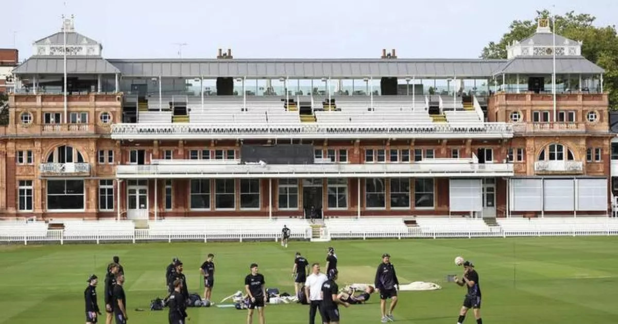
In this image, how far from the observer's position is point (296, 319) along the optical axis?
3183 centimetres

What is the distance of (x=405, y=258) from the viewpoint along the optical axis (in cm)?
5466

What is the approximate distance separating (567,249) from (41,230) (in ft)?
112

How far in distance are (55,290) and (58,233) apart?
31632 mm

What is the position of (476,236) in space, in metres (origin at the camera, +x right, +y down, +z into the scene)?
(11.24, 4.97, 74.38)

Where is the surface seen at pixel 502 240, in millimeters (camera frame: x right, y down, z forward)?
(12128, 4942, 69562)

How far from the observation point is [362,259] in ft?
179

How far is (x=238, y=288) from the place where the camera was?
40906 mm

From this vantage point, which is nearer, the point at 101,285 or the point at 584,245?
the point at 101,285

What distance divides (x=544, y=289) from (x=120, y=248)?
34179 millimetres

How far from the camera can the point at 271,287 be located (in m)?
40.7

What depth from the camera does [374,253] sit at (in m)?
59.0

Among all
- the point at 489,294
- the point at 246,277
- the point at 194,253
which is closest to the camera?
the point at 246,277

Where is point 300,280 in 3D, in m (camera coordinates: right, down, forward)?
(-0.27, 3.82, 35.81)

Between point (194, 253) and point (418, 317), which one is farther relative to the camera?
point (194, 253)

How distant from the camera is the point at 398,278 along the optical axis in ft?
143

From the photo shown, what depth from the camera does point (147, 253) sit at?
202 ft

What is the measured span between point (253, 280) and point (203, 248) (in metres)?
38.6

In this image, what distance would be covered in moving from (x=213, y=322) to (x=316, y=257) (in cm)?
2400

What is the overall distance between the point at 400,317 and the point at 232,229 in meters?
42.1

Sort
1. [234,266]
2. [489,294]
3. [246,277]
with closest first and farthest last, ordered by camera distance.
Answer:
[246,277] < [489,294] < [234,266]

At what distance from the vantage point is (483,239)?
7106 cm

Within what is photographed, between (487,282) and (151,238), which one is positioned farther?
(151,238)
